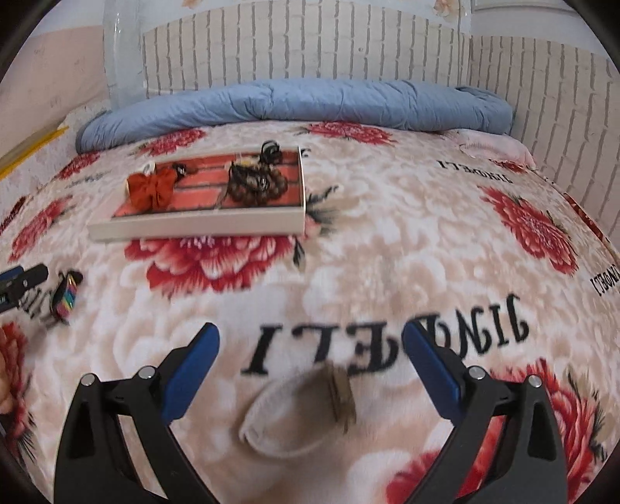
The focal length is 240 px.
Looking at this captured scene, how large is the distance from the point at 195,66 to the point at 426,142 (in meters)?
1.195

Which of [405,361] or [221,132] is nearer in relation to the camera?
[405,361]

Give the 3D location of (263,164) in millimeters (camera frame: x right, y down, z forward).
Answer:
(-78, -148, 369)

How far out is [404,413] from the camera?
0.430 feet

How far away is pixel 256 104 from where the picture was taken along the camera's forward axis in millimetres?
704

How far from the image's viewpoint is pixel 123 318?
7.04 inches

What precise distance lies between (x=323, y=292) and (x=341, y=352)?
0.203 feet

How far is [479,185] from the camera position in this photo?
432 millimetres

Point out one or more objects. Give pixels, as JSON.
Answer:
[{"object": "rainbow clip", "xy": [66, 296]}, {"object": "dark band", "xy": [298, 414]}]

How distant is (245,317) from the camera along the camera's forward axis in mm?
198

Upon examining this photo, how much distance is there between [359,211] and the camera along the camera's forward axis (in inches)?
12.67

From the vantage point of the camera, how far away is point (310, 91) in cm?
71.5

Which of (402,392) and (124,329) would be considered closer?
(402,392)

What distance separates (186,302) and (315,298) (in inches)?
4.85

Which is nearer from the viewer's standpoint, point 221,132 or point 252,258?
point 252,258

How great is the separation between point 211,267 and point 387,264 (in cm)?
18.8

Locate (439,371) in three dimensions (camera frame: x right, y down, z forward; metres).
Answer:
(0.049, 0.045, 0.074)

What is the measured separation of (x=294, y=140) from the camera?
1.801ft
